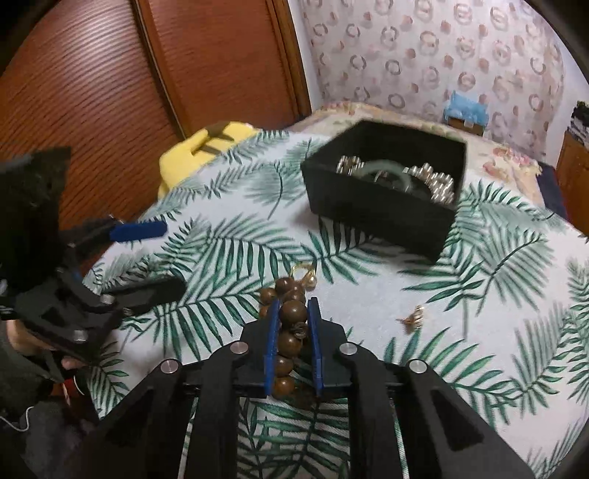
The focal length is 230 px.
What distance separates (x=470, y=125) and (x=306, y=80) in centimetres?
156.6

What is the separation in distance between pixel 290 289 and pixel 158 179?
867 millimetres

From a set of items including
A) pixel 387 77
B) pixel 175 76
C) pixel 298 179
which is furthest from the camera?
pixel 387 77

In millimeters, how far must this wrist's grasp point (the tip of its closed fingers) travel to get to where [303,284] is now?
40

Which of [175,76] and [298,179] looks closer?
[298,179]

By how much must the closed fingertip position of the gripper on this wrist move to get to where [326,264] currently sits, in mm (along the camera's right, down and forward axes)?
(25, -24, 50)

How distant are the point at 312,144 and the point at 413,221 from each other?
23.7cm

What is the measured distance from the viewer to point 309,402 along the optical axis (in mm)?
115

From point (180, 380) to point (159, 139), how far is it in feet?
3.035

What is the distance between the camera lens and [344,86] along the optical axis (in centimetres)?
168.9

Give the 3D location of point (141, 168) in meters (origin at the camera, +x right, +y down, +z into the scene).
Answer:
(-0.580, -0.307, 0.682)

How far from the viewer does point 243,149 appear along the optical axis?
377mm

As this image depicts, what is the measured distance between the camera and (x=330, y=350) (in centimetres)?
8.1

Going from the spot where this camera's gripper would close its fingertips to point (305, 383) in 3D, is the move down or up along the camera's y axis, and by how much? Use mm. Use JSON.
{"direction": "down", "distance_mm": 46}

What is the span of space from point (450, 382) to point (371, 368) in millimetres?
87

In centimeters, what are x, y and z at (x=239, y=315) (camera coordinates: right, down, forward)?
(-4.1, 5.1, 16.5)

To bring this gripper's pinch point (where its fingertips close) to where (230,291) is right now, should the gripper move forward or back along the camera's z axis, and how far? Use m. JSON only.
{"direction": "forward", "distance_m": 0.052}

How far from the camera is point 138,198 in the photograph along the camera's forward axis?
718 millimetres

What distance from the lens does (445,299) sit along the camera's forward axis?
0.135 meters

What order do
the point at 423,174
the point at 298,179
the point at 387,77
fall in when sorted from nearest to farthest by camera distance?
the point at 423,174
the point at 298,179
the point at 387,77

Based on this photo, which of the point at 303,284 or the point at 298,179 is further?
the point at 298,179

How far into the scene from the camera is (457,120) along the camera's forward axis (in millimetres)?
1151

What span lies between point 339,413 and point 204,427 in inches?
3.73

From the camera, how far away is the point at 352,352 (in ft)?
0.249

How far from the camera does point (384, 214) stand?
0.159 metres

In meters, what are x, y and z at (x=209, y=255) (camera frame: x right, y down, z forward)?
(-0.084, 0.006, 0.216)

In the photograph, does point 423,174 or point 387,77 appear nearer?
point 423,174
